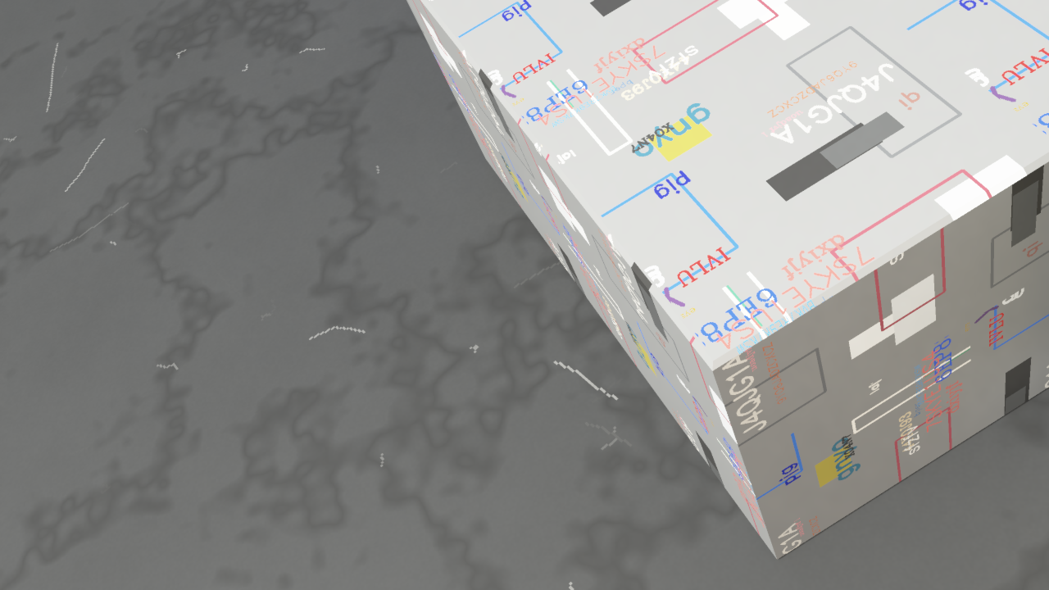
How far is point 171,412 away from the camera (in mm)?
270

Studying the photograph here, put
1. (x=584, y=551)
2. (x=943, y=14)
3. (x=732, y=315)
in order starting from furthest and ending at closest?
(x=584, y=551)
(x=943, y=14)
(x=732, y=315)

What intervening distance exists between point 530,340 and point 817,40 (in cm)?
9.6

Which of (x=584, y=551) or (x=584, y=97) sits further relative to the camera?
(x=584, y=551)

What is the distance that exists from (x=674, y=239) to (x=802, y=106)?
0.030m

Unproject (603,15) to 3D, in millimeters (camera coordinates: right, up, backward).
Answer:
(14, 50, -202)

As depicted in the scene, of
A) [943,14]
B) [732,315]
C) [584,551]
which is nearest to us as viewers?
[732,315]

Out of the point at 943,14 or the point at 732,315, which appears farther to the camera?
the point at 943,14

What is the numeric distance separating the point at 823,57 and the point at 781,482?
0.068 meters

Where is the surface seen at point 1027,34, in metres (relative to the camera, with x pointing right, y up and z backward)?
(0.075, 0.039, -0.170)

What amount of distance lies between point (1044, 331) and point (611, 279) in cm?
7.3

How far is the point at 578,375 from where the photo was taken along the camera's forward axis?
0.789ft

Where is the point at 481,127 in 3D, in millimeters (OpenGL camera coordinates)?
(-10, 37, -252)

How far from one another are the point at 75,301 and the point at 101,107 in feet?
0.256

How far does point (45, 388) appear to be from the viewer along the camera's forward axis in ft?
0.946

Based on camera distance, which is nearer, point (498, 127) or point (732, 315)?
point (732, 315)

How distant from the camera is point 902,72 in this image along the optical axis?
17.3 cm

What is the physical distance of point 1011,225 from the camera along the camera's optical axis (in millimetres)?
164

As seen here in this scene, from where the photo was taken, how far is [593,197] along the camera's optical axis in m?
0.178

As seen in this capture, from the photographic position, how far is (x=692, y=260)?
0.165 metres

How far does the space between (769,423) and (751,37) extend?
0.064 m

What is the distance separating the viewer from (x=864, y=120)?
170mm

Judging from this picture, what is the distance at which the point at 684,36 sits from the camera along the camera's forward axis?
0.193m
